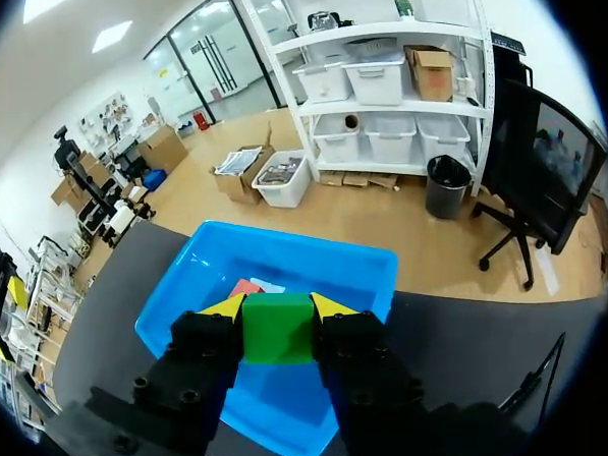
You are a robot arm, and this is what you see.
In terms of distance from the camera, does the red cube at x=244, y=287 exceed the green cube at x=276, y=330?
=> Yes
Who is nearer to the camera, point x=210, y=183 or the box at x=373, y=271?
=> The box at x=373, y=271
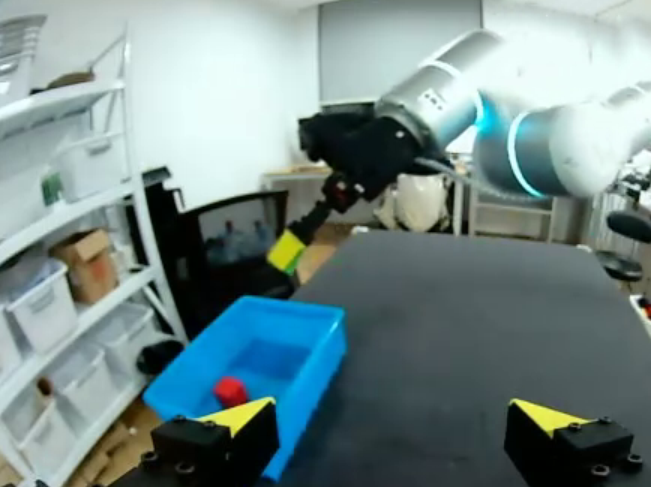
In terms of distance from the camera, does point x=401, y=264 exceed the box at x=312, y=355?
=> Yes
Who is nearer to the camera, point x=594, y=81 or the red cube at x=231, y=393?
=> The red cube at x=231, y=393
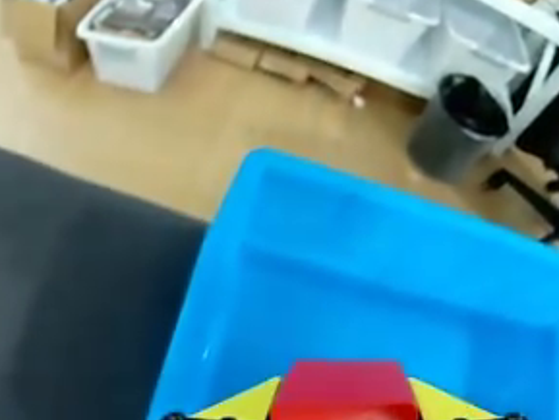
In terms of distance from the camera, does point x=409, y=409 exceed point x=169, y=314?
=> No
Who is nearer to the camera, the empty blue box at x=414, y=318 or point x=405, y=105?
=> The empty blue box at x=414, y=318
